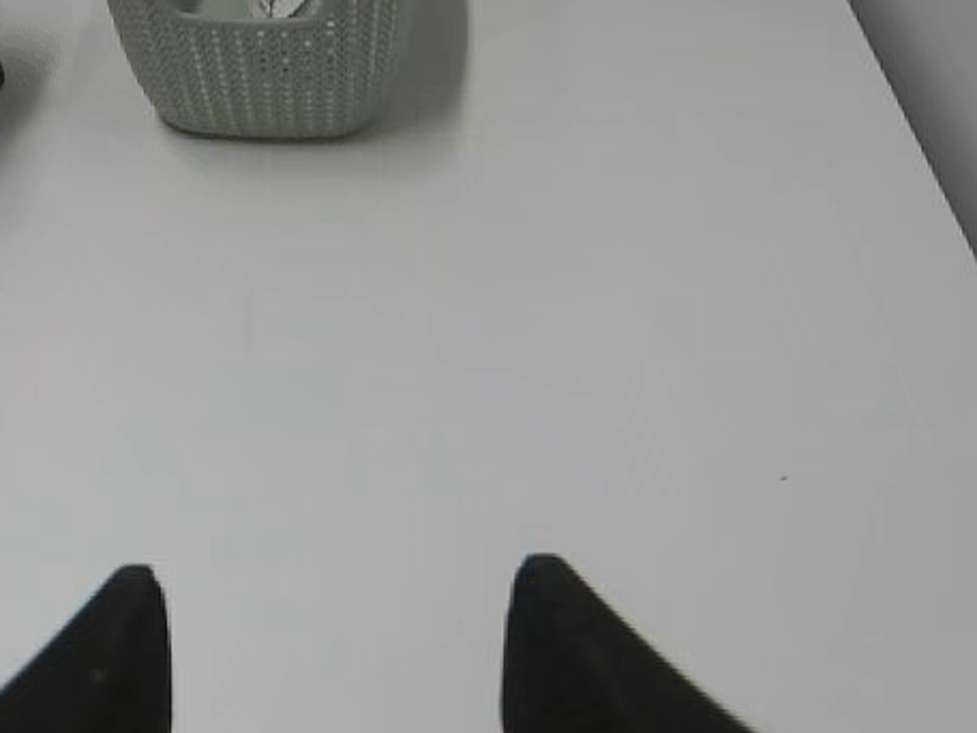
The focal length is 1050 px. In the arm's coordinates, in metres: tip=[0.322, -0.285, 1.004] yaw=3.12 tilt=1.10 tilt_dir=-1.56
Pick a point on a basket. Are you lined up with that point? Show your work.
Basket: pixel (226, 71)
Spot straight below the gripper: below the picture
Error right in the picture ~ -0.055 m
Error up in the picture ~ 0.377 m
Picture right, in the arm's axes = (cos(yaw), sin(yaw)) = (cos(3.12), sin(3.12)) = (-1.000, 0.022)
Picture up, in the arm's axes = (-sin(yaw), cos(yaw)) = (-0.022, -1.000)
Move = error right * picture right + error up * picture up = -0.055 * (-1.000, 0.022) + 0.377 * (-0.022, -1.000) = (0.047, -0.378) m
New position = tip + move = (0.322, -0.285) + (0.047, -0.378) = (0.369, -0.663) m
Distance to move = sqrt(0.047**2 + (-0.378)**2) = 0.381 m
Lined up (within 0.02 m)? 0.381 >= 0.02, so no
